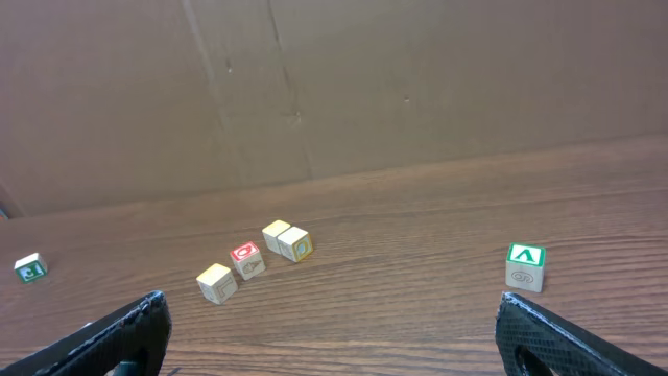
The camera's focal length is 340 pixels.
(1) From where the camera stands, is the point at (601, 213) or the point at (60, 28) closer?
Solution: The point at (601, 213) is nearer.
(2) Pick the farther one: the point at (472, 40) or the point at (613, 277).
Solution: The point at (472, 40) is further.
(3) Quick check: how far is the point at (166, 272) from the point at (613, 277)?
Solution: Straight line: 518 mm.
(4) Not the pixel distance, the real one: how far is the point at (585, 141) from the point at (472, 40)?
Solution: Straight line: 253 mm.
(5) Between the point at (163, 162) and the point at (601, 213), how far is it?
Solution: roughly 741 mm
